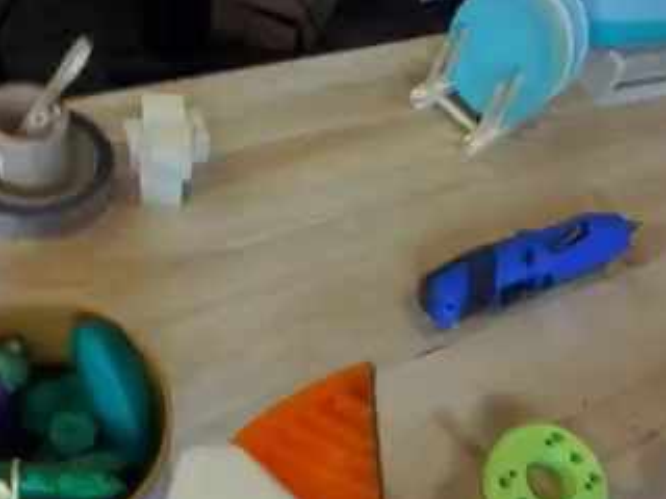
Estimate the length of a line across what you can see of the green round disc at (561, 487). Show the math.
Actual span ~ 8.9 cm
Opposite edges: (483, 487), (606, 487)
Span in pixels = 606 - 483 = 123 px
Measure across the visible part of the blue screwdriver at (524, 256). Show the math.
Actual span ~ 4.8 cm
Opposite edges: (516, 233), (537, 290)
Span in pixels = sqrt((537 - 516)**2 + (290 - 233)**2) = 61 px
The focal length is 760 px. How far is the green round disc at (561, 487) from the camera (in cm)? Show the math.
Depth = focal length * actual span / span in pixels = 760 * 8.9 / 123 = 55.0 cm
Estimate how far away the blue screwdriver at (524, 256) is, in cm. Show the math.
Depth = focal length * actual span / span in pixels = 760 * 4.8 / 61 = 59.8 cm
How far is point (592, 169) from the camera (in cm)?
73.0
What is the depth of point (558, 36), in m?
0.639
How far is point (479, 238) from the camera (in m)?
0.650
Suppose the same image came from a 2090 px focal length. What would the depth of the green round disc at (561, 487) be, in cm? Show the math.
Depth = focal length * actual span / span in pixels = 2090 * 8.9 / 123 = 151.2 cm
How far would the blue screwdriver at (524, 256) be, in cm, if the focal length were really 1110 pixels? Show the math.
Depth = focal length * actual span / span in pixels = 1110 * 4.8 / 61 = 87.3 cm
